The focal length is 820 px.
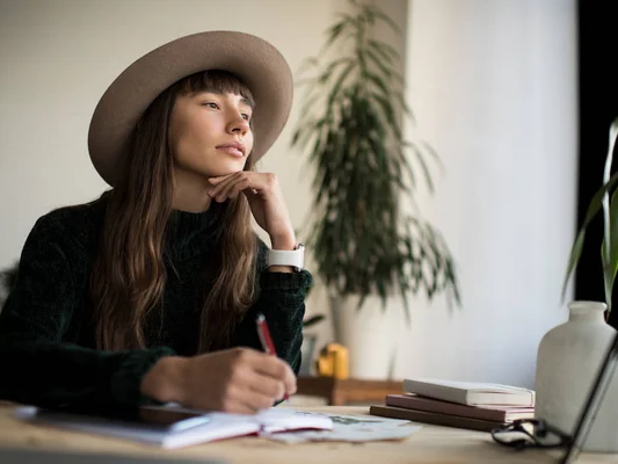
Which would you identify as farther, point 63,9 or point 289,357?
point 63,9

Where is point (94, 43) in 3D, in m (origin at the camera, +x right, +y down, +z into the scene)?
(-0.90, -0.79, 3.48)

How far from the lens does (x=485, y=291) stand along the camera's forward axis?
3486mm

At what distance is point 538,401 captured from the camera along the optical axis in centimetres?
103

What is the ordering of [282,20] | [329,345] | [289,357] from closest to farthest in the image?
1. [289,357]
2. [329,345]
3. [282,20]

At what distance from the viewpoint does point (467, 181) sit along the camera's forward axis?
3.57 meters

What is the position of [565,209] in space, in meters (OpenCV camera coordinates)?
(1.04, -0.09, 3.35)

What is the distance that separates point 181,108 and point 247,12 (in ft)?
7.89

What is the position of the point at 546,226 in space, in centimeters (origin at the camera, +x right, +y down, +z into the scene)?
(98, -2, 338)

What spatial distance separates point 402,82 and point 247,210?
218cm

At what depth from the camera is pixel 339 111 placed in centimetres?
375

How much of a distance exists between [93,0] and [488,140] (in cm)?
178

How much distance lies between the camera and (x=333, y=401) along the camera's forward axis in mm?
2988

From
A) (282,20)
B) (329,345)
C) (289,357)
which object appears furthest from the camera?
(282,20)

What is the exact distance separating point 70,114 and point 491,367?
2037mm

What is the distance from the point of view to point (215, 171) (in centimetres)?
154

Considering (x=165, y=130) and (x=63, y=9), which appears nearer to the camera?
(x=165, y=130)

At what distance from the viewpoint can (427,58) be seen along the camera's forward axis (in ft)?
12.3

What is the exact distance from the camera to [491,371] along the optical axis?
3449mm

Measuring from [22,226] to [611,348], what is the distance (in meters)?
2.91

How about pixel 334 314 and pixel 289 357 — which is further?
pixel 334 314

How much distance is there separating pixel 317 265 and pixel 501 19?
4.49ft

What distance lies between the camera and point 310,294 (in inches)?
154
